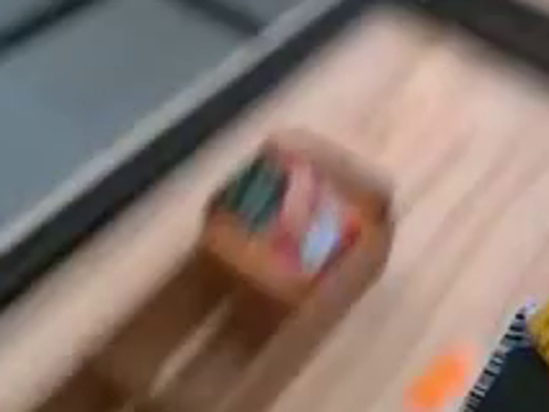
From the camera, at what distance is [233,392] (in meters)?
0.397

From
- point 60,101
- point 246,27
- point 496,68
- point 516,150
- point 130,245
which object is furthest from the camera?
point 246,27

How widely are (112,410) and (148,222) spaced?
12.9cm

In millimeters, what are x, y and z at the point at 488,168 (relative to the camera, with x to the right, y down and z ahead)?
(147, -27, 567)

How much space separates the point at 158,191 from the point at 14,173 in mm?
1216

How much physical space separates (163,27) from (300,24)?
1417 mm

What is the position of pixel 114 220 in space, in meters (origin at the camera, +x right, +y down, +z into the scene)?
(-0.089, 0.009, 0.525)

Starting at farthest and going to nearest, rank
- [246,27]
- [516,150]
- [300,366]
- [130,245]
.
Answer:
1. [246,27]
2. [516,150]
3. [130,245]
4. [300,366]

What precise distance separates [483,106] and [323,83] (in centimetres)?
11.8

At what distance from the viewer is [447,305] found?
491mm

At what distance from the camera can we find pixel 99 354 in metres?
0.414

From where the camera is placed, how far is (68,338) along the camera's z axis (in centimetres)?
47.5

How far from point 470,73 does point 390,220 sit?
8.35 inches

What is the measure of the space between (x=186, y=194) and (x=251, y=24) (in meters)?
1.549

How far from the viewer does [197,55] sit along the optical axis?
1.946 m

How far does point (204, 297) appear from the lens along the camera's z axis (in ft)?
1.541

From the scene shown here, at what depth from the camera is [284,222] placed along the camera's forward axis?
1.518 ft

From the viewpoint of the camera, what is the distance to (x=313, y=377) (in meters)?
0.458

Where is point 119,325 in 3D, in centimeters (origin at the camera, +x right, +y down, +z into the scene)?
(-7.0, 5.8, 42.5)

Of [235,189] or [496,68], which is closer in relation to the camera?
[235,189]

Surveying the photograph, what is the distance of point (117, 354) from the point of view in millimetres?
429

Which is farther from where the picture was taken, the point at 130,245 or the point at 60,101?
the point at 60,101
